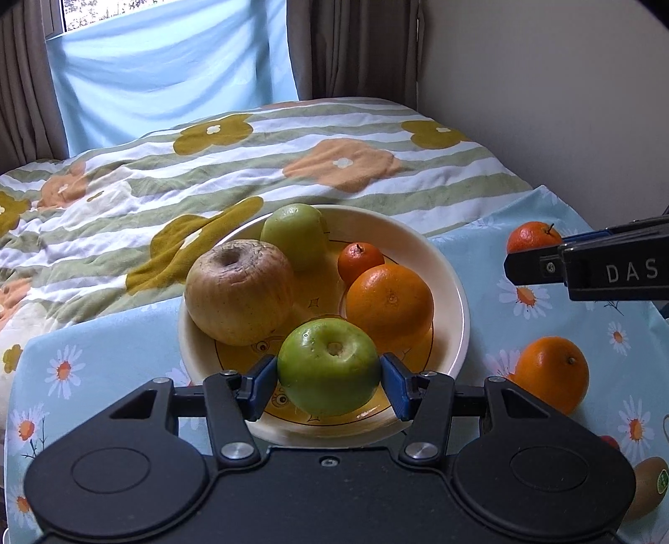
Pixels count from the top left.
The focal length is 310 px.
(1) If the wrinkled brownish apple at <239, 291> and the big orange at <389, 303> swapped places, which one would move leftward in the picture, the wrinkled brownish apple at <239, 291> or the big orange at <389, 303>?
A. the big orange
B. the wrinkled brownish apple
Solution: A.
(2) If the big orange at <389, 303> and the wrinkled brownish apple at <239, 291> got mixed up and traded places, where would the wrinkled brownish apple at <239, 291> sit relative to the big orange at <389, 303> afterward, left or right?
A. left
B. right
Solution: B.
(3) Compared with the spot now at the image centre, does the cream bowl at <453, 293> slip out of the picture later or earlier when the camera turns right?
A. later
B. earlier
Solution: A.
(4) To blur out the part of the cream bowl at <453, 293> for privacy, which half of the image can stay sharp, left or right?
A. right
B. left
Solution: B.
